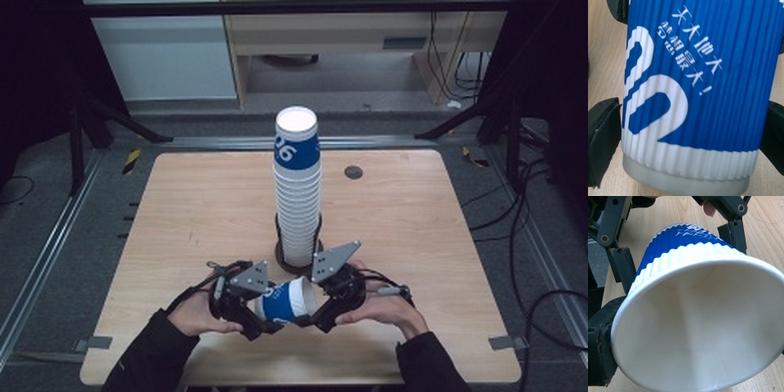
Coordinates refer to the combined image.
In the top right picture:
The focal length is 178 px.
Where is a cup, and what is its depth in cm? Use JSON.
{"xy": [698, 81], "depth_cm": 5.5}
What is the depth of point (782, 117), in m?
0.073
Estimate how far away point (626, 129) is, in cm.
6.6
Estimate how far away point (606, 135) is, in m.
0.076
